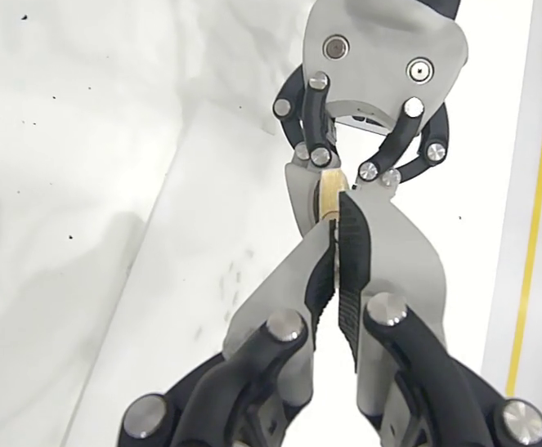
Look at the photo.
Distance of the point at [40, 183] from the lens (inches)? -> The depth is 10 in.
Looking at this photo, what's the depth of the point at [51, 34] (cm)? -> It's roughly 24 cm from the lens.
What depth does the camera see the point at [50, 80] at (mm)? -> 245 mm, roughly.
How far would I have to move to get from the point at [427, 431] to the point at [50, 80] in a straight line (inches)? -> Around 11 in, point to point.
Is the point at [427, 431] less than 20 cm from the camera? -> Yes
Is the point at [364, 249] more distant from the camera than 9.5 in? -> No
